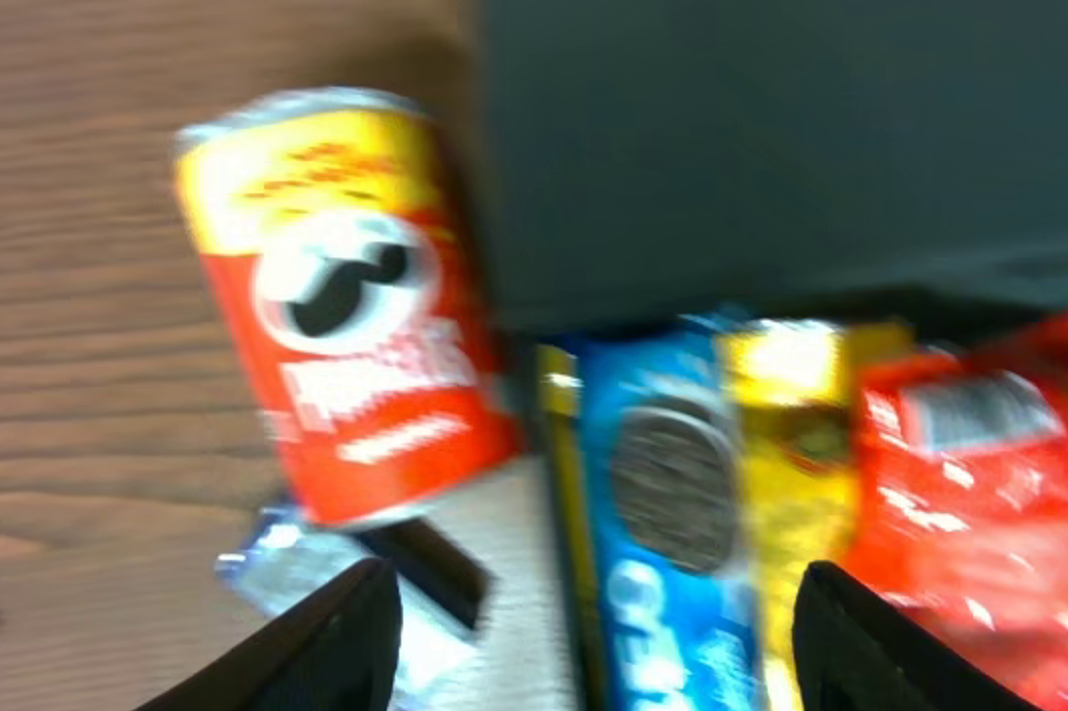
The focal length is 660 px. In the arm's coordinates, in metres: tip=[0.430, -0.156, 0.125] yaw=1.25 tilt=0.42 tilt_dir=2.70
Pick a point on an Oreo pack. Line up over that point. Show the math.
Oreo pack: pixel (637, 411)
Spot straight below the gripper: (571, 478)
Offset right in the image ≈ 0.016 m
Offset up in the image ≈ 0.018 m
Image right, in the arm's axes = (cos(yaw), sin(yaw)) = (cos(1.25), sin(1.25)) = (0.315, 0.949)
Image up, in the arm's axes = (-sin(yaw), cos(yaw)) = (-0.949, 0.315)
Move = offset right × image right + offset up × image up = 0.016 × (0.315, 0.949) + 0.018 × (-0.949, 0.315) = (-0.012, 0.021) m
Target = tip + move = (0.430, -0.156) + (-0.012, 0.021) = (0.418, -0.135) m
Length of the move = √((-0.012)² + 0.021²) = 0.024 m
Lined up before moving (within 0.02 m)? 0.024 ≥ 0.02, so no
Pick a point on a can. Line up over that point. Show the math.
Can: pixel (329, 240)
Spot straight below the gripper: (571, 478)
Offset right in the image ≈ -0.058 m
Offset up in the image ≈ 0.060 m
Image right, in the arm's axes = (cos(yaw), sin(yaw)) = (cos(1.25), sin(1.25)) = (0.315, 0.949)
Image up, in the arm's axes = (-sin(yaw), cos(yaw)) = (-0.949, 0.315)
Move = offset right × image right + offset up × image up = -0.058 × (0.315, 0.949) + 0.060 × (-0.949, 0.315) = (-0.075, -0.036) m
Target = tip + move = (0.430, -0.156) + (-0.075, -0.036) = (0.355, -0.192) m
Length of the move = √((-0.075)² + (-0.036)²) = 0.083 m
Lined up before moving (within 0.02 m)? 0.083 ≥ 0.02, so no
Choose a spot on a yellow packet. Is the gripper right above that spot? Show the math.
Yellow packet: pixel (794, 359)
Spot straight below the gripper: (571, 478)
Offset right in the image ≈ 0.071 m
Offset up in the image ≈ 0.031 m
Image right, in the arm's axes = (cos(yaw), sin(yaw)) = (cos(1.25), sin(1.25)) = (0.315, 0.949)
Image up, in the arm's axes = (-sin(yaw), cos(yaw)) = (-0.949, 0.315)
Move = offset right × image right + offset up × image up = 0.071 × (0.315, 0.949) + 0.031 × (-0.949, 0.315) = (-0.007, 0.077) m
Target = tip + move = (0.430, -0.156) + (-0.007, 0.077) = (0.423, -0.079) m
Length of the move = √((-0.007)² + 0.077²) = 0.077 m
Lined up (within 0.02 m)? 0.077 ≥ 0.02, so no
